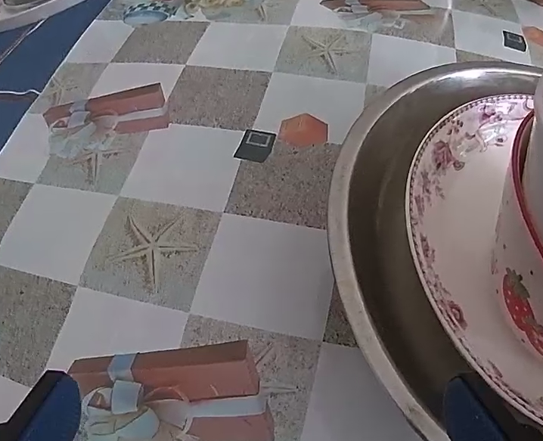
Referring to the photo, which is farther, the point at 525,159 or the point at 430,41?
the point at 430,41

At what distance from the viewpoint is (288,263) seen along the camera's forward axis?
0.774 ft

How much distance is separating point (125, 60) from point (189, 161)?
0.425 feet

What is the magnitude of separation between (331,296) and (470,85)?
134mm

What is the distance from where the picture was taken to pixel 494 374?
0.494 ft

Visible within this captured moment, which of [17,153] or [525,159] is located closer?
[525,159]

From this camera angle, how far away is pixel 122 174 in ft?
0.906

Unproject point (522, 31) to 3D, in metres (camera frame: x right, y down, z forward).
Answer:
(0.221, -0.169, 0.342)

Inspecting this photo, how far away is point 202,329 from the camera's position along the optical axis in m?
0.218

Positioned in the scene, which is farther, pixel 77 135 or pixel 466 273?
pixel 77 135

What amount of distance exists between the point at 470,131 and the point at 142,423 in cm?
21.2

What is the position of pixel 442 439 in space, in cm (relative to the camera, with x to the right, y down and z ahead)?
(5.4, 6.7, 12.6)

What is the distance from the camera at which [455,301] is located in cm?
17.8

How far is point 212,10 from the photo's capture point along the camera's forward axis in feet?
1.221

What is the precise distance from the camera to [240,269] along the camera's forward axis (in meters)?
0.235

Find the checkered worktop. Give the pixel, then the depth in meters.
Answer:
(141, 212), 0.259 meters

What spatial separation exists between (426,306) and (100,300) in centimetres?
16.2

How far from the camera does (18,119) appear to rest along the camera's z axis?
0.316 metres
